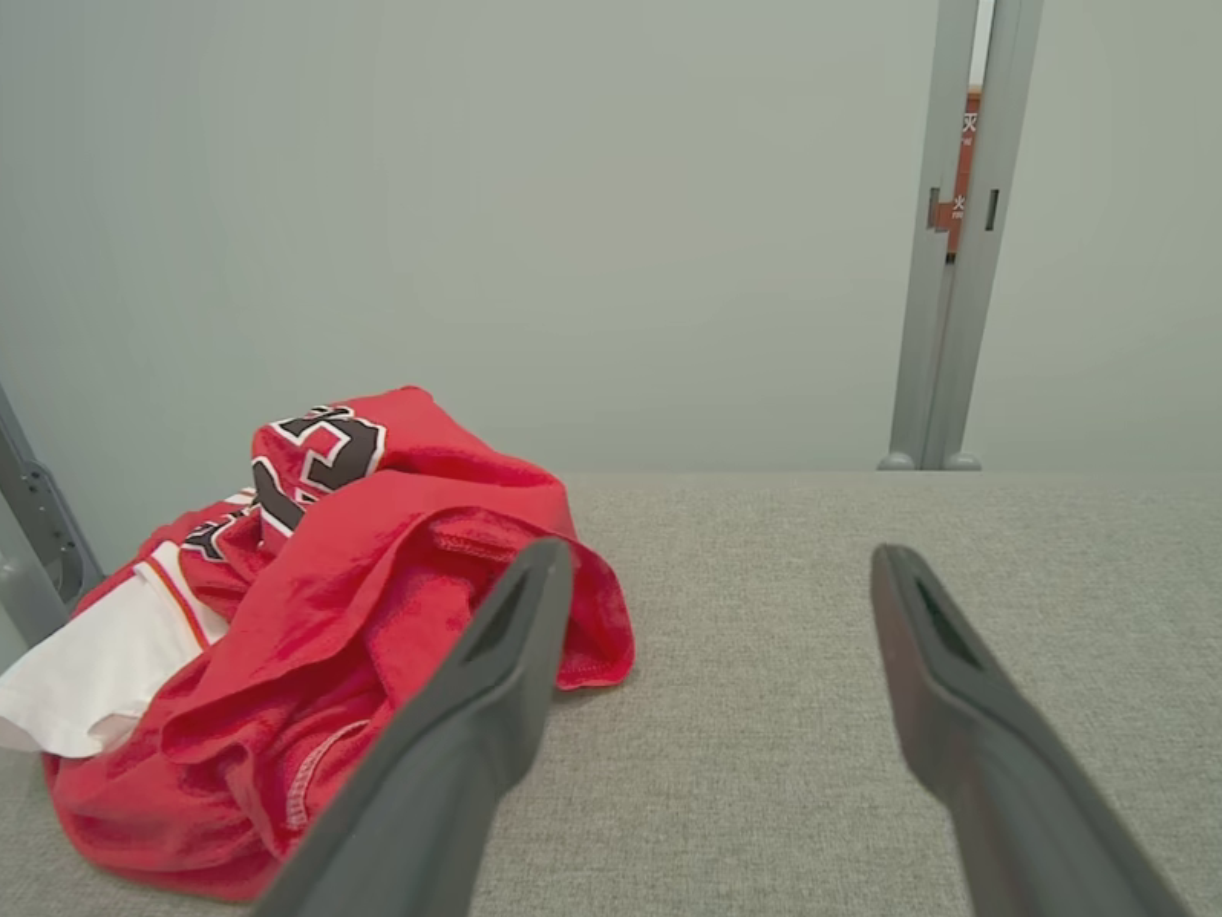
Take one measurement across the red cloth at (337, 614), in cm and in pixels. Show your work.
True span ≈ 21.0 cm
Edge pixels: (49, 785), (559, 484)
Apparent span = √((559 − 49)² + (785 − 484)²) = 592 px
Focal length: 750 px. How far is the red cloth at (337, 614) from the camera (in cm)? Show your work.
Distance from the camera = focal length × true span ÷ apparent span = 750 × 21.0 ÷ 592 = 26.6 cm
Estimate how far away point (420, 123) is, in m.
0.630
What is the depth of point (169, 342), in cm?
73.9
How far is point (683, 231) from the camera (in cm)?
66.9
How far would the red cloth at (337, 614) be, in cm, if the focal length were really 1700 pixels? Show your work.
Distance from the camera = focal length × true span ÷ apparent span = 1700 × 21.0 ÷ 592 = 60.3 cm
